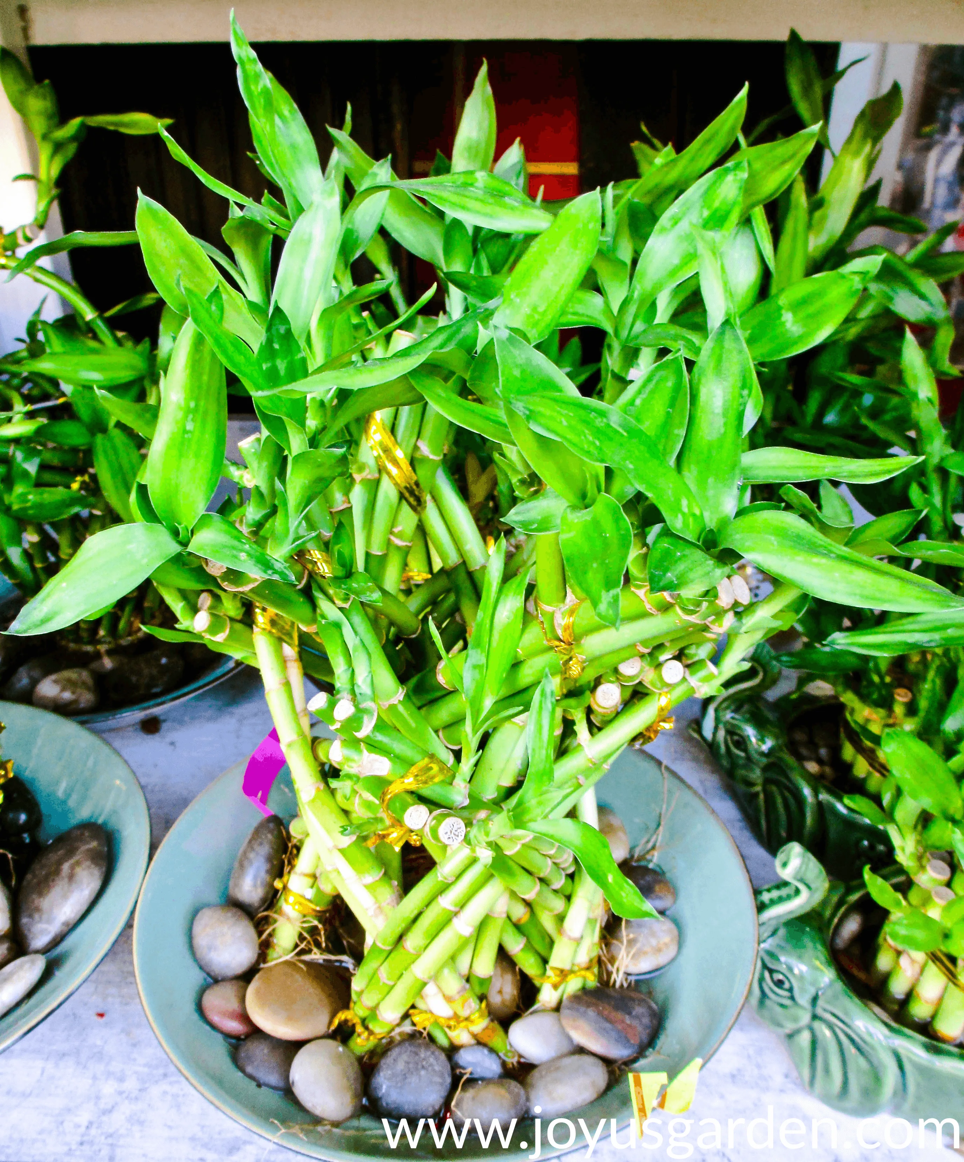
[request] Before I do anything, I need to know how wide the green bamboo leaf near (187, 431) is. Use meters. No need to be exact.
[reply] 0.03 m
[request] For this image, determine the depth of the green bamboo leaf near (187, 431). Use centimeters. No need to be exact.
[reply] 44 cm
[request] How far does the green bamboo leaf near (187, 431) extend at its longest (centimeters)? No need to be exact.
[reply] 8 cm
